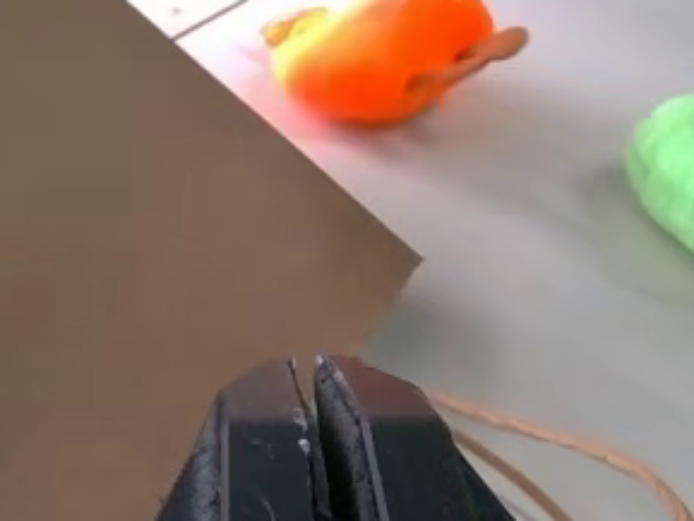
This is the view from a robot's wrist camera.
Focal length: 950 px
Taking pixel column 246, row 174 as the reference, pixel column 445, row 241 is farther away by 5 cm.
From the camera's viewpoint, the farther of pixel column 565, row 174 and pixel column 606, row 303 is pixel column 565, row 174.
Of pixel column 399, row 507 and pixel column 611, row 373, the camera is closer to pixel column 399, row 507.
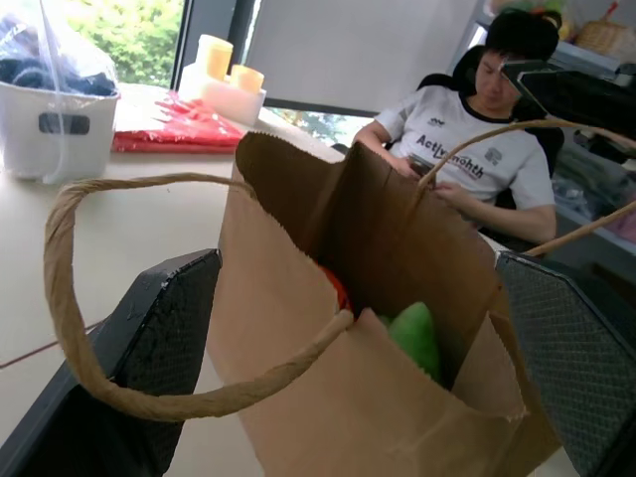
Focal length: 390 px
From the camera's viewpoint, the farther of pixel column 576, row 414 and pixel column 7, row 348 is pixel column 7, row 348.
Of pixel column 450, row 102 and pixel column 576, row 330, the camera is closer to pixel column 576, row 330.
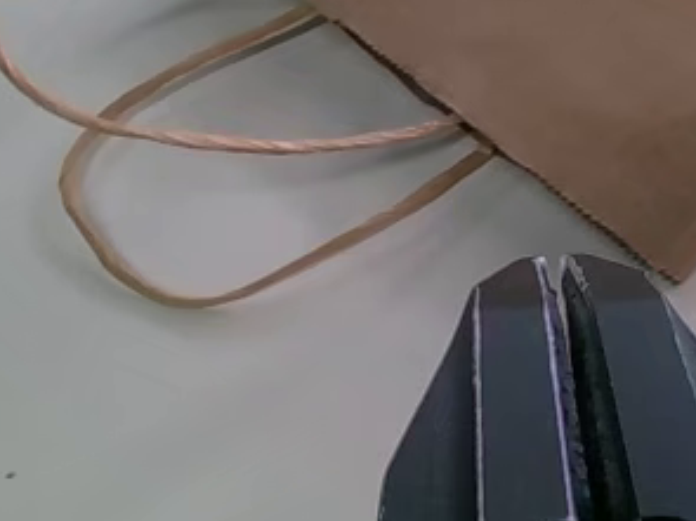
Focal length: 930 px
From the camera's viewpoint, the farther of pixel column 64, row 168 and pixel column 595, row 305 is pixel column 64, row 168.
